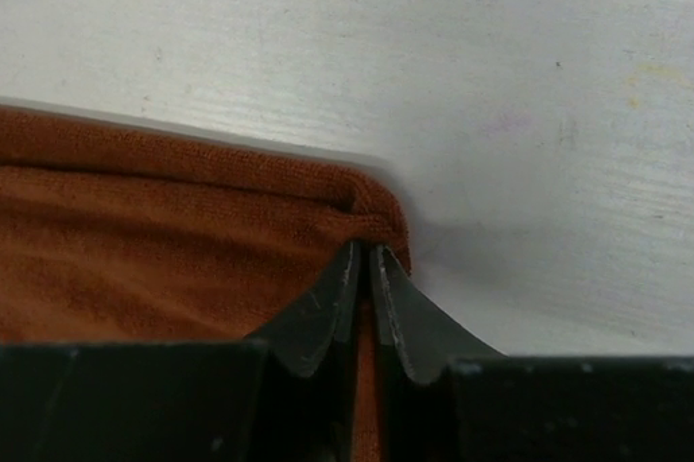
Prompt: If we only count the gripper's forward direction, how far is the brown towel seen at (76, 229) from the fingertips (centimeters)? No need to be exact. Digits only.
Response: 2

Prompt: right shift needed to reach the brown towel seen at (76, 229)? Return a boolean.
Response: false

